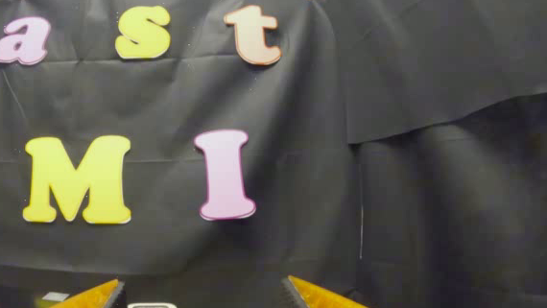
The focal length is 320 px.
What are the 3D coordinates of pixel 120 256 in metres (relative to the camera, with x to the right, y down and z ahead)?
(-0.460, 0.368, 0.826)

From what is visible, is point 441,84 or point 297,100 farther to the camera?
point 297,100

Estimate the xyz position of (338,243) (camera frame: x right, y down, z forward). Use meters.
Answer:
(0.244, 0.350, 1.049)

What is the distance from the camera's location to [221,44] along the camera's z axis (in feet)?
3.502

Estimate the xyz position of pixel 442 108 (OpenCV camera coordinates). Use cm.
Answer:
(44.7, -12.9, 70.6)

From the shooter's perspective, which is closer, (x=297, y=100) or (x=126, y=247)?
(x=126, y=247)

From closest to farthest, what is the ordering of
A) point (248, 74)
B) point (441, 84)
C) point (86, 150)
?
point (441, 84), point (86, 150), point (248, 74)

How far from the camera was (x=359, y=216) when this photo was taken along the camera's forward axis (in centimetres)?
108.8

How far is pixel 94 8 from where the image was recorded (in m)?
0.921

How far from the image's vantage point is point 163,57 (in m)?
0.999

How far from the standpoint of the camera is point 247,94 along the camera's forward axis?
106.3 centimetres

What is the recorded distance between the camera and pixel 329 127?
44.39 inches

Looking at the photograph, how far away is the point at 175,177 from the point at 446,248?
0.833m

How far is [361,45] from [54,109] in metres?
1.106

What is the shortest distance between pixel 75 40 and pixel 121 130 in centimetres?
44.4

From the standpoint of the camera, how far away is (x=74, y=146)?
33.41 inches

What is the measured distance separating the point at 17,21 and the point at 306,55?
45.41 inches

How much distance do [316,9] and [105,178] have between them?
1.160 metres

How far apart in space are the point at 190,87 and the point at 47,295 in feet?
3.058

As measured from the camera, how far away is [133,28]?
96.8cm

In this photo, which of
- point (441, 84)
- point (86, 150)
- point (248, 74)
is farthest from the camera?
point (248, 74)

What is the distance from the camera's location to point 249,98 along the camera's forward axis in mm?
1059

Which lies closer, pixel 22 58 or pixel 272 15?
pixel 22 58
